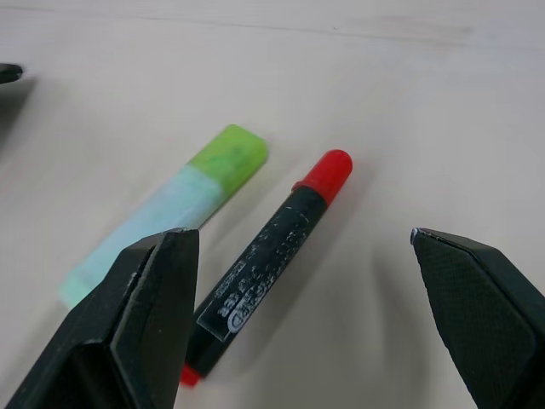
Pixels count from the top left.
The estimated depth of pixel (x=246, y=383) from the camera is 4.6 inches.
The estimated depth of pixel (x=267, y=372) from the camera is 4.6 inches.
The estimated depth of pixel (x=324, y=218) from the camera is 5.9 inches.
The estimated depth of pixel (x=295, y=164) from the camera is 6.6 inches.
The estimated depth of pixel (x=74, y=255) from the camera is 5.7 inches.
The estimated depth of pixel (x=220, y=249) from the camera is 5.7 inches.
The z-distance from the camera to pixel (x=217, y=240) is 5.8 inches.
